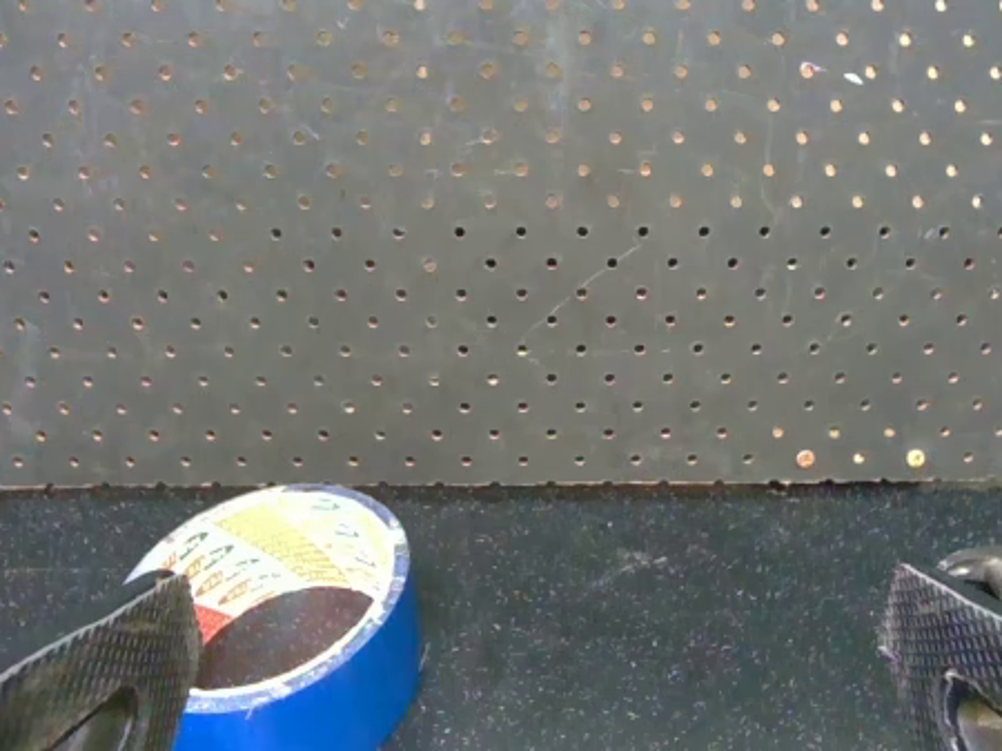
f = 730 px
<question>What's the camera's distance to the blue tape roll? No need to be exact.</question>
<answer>0.22 m.</answer>
